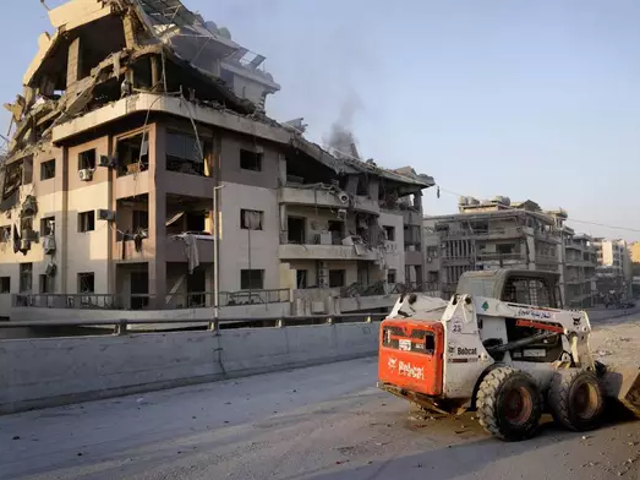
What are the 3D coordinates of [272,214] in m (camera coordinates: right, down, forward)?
(-2.82, -1.49, 30.25)

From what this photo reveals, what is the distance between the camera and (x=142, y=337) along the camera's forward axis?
33.7 ft

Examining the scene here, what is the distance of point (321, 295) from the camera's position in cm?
3021

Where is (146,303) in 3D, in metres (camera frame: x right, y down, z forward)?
(-8.78, 3.20, 26.02)

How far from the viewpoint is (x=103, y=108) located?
88.6ft

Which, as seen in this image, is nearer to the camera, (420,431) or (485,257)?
(420,431)

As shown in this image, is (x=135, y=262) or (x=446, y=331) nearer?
(x=446, y=331)

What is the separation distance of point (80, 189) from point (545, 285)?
28373 millimetres

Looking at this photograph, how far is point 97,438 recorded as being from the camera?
7.21 metres

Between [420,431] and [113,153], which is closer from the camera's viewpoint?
[420,431]

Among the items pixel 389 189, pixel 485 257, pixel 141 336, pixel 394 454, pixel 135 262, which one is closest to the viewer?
pixel 394 454

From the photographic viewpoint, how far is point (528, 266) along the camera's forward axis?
2376 inches

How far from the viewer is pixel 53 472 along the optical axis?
596cm

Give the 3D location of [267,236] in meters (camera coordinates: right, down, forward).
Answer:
(-3.07, -0.18, 29.81)

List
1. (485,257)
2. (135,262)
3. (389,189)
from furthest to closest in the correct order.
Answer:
(485,257)
(389,189)
(135,262)

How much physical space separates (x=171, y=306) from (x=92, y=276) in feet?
24.7

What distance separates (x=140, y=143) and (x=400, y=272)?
2273cm

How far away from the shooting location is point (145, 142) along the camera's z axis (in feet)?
85.8

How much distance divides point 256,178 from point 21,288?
1889 cm

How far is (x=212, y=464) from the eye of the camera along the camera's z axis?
20.0 feet

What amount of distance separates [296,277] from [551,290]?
23439mm

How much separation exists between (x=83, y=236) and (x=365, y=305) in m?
17.3

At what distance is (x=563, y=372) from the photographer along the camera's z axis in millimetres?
7505
